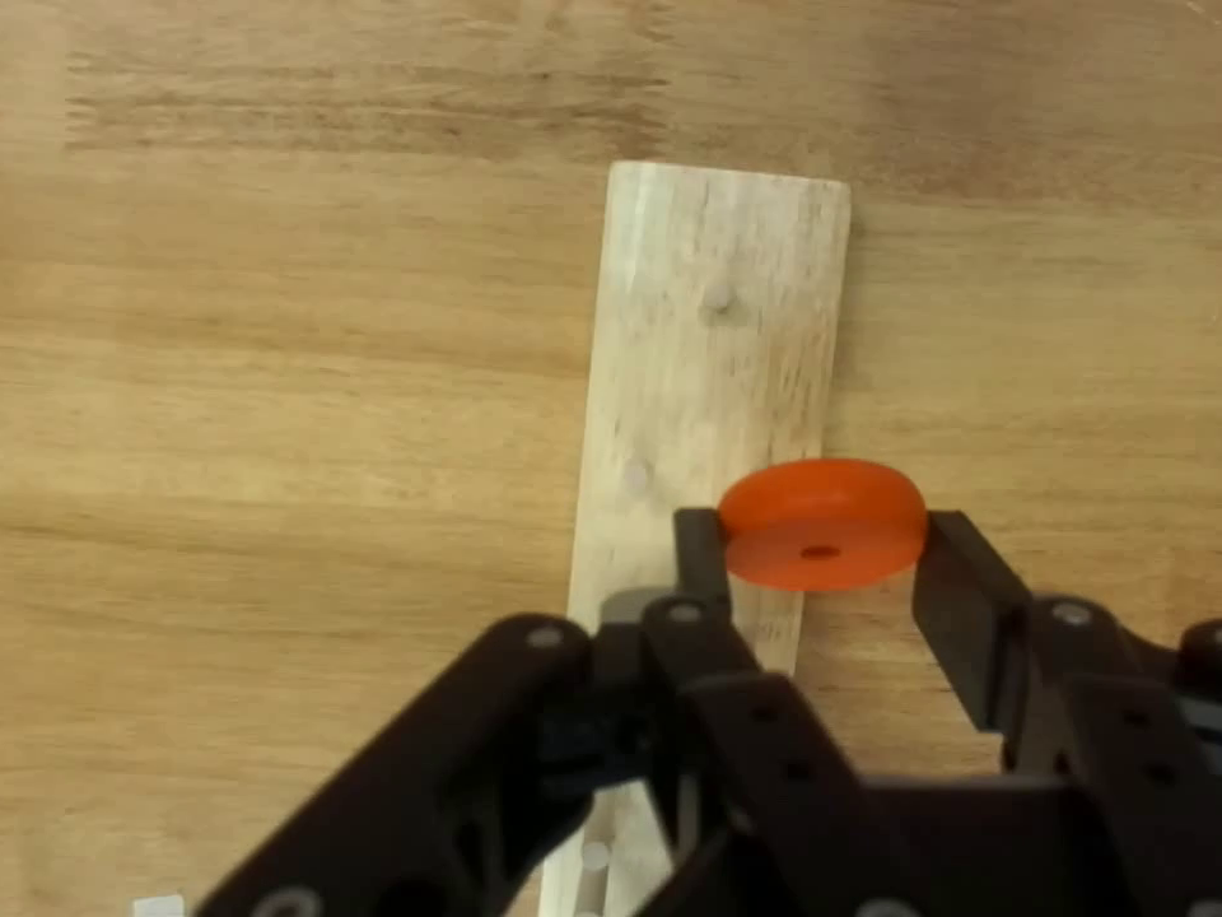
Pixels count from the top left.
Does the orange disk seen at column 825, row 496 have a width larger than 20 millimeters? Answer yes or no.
Yes.
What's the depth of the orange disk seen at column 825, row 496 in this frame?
155 millimeters.
